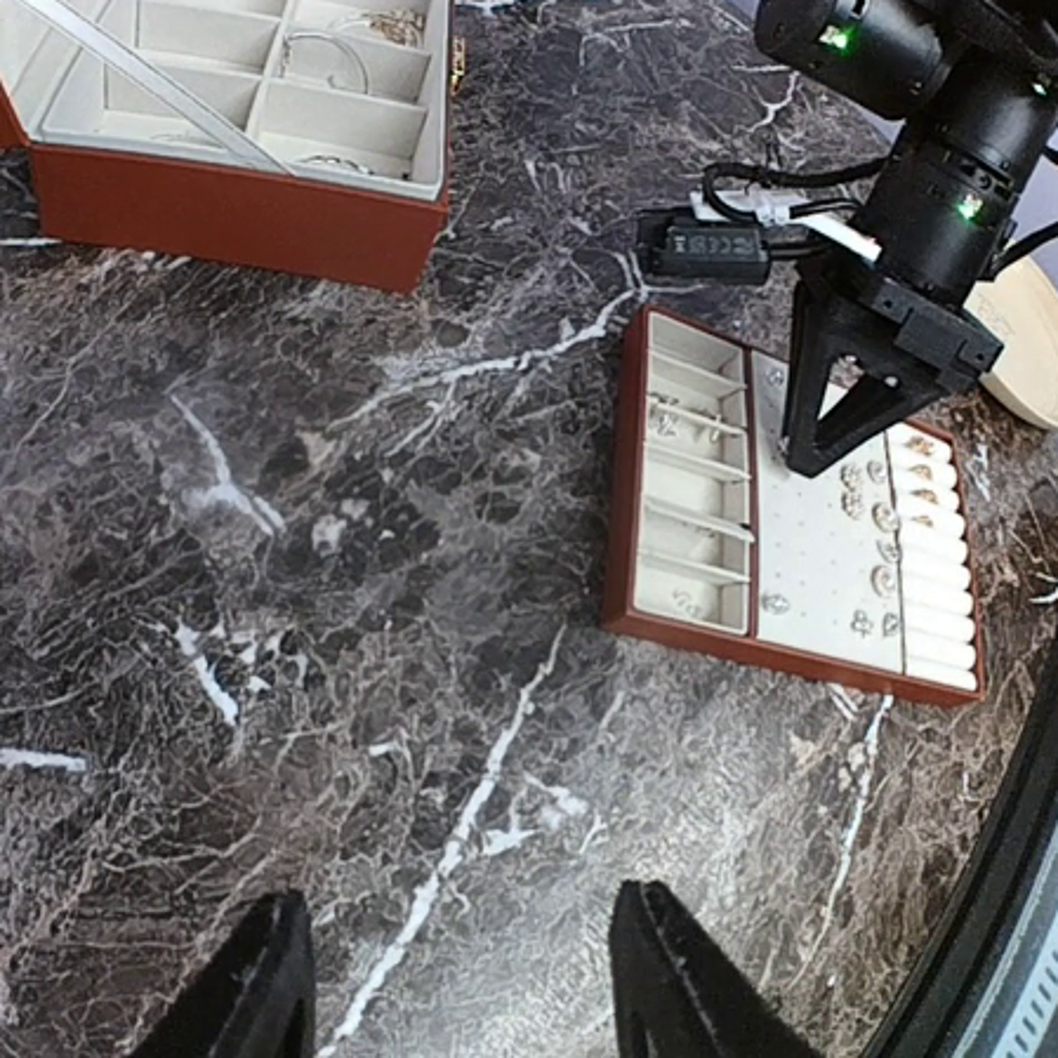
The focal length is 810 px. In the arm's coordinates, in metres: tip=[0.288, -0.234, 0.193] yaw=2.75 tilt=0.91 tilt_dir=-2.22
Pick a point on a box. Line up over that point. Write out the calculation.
Box: at (835, 576)
Going straight down, the gripper lands at: (303, 885)
Error right in the picture ≈ 0.226 m
Error up in the picture ≈ 0.119 m
Picture right, in the arm's axes = (cos(yaw), sin(yaw)) = (cos(2.75), sin(2.75)) = (-0.924, 0.382)
Picture up, in the arm's axes = (-sin(yaw), cos(yaw)) = (-0.382, -0.924)
Move = error right · picture right + error up · picture up = 0.226 · (-0.924, 0.382) + 0.119 · (-0.382, -0.924) = (-0.254, -0.024) m
Goal = tip + move = (0.288, -0.234) + (-0.254, -0.024) = (0.034, -0.258) m
Length of the move = √((-0.254)² + (-0.024)²) = 0.255 m
Lined up already (within 0.02 m)? 0.255 ≥ 0.02, so no
